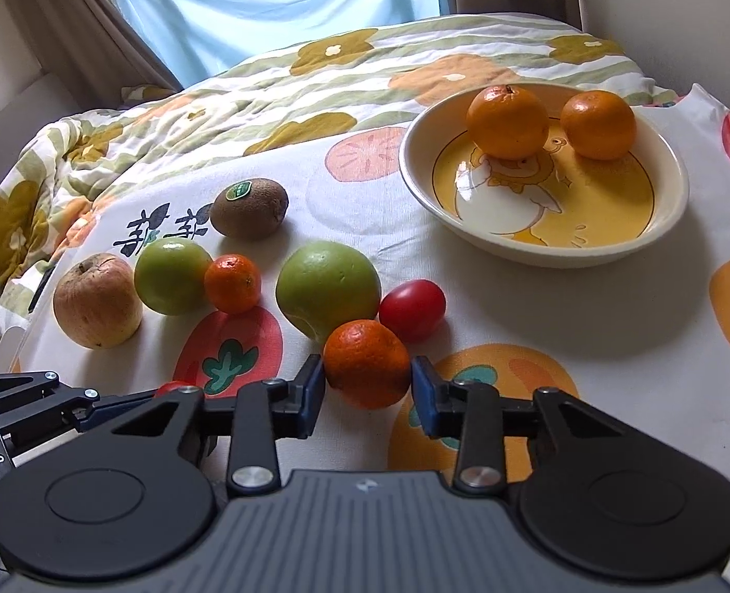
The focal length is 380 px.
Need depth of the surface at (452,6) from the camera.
Roughly 112.8 cm
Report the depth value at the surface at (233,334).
Roughly 23.1 cm
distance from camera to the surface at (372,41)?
Roughly 95.4 cm
